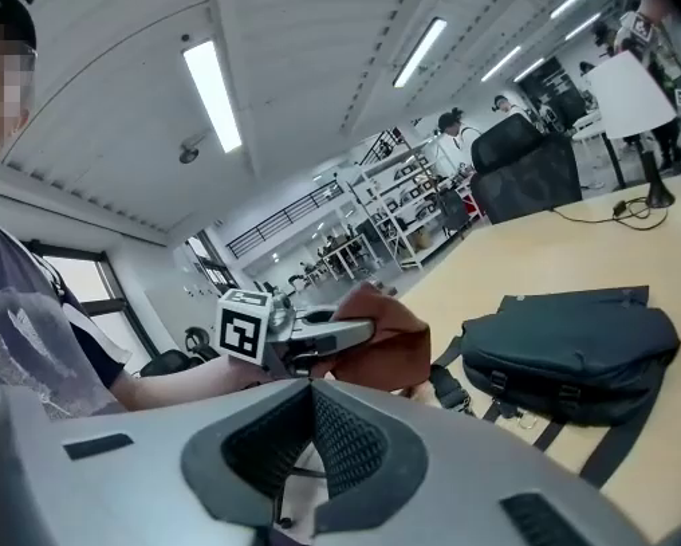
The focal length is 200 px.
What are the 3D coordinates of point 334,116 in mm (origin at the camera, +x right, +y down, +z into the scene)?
(-37, -2508, 2808)

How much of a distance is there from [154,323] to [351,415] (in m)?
2.445

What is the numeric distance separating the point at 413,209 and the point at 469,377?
370.9cm

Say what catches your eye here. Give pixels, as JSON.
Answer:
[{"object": "backpack", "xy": [573, 346]}]

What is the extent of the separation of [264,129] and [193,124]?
97.5 cm

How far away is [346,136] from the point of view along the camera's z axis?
341.7cm

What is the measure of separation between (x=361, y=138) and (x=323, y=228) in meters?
1.901

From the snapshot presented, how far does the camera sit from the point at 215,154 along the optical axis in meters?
2.026

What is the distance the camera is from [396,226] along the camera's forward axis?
10.408ft

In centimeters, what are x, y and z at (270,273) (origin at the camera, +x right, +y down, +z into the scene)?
(-144.8, -0.8, 400.9)

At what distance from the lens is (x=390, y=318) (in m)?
0.246

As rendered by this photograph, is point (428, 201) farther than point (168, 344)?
Yes

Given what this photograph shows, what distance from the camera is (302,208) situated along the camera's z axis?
13.082 feet

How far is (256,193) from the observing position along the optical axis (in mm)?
3115

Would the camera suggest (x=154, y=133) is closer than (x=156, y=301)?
Yes

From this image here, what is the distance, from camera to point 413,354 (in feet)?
0.846

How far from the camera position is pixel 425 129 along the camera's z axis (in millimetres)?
3976

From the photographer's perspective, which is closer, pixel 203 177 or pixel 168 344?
pixel 168 344
